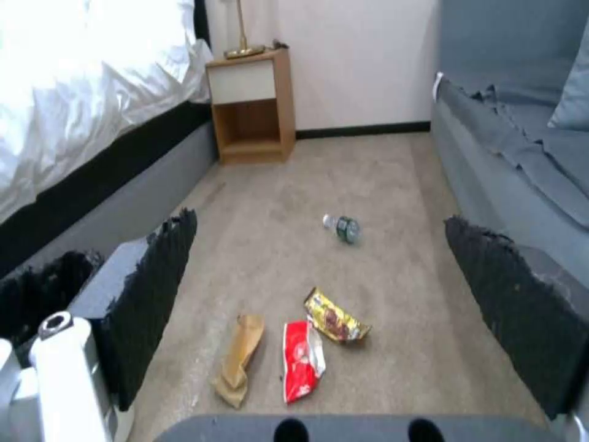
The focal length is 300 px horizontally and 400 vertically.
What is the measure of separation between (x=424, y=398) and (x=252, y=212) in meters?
0.900

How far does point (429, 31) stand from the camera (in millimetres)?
1638

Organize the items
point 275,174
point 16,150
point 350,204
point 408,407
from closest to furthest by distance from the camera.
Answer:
1. point 408,407
2. point 16,150
3. point 350,204
4. point 275,174

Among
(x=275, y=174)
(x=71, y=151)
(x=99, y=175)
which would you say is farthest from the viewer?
(x=275, y=174)

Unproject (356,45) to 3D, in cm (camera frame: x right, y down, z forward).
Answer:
(36.0, -78.7, 175.1)

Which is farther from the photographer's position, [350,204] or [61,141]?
[350,204]

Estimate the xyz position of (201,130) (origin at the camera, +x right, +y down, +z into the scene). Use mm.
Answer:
(-543, -405, 1732)

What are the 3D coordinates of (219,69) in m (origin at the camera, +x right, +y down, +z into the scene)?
(-0.412, -0.630, 1.619)

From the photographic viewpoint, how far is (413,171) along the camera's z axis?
1441 millimetres

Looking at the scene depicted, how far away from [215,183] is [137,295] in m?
1.614

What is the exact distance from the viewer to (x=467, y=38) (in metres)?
1.463

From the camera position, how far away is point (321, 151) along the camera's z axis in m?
1.807

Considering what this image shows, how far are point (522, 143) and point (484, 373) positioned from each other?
399mm

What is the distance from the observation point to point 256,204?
1.393m

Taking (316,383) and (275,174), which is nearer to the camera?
(316,383)

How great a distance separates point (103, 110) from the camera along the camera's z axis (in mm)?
1015

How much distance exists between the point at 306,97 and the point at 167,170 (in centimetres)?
95.0

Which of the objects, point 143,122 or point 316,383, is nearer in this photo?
point 316,383

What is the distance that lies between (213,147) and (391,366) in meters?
1.497

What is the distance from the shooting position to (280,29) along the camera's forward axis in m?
1.818

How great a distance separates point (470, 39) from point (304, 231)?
1123mm

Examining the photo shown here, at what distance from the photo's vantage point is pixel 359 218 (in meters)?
1.198

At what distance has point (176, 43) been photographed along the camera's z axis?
136.3cm
